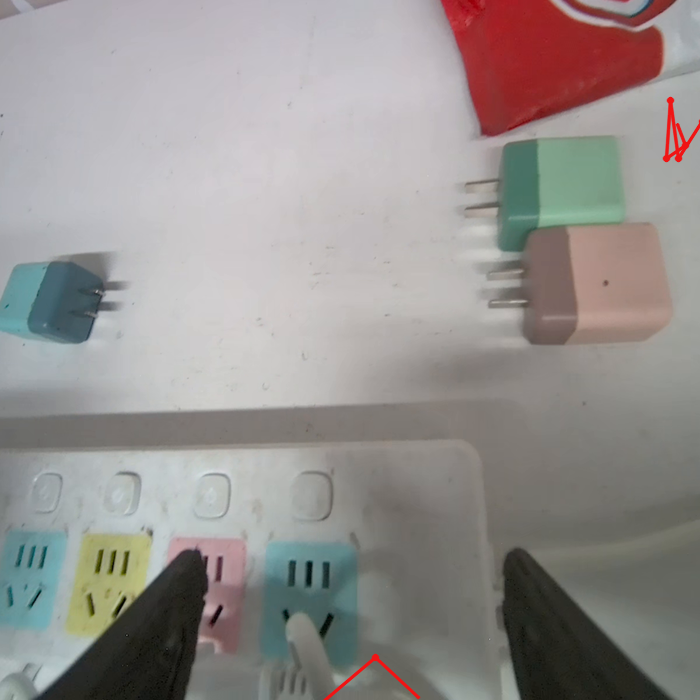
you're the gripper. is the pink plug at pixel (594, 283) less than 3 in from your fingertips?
No
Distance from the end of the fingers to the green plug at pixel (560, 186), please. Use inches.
6.1 in
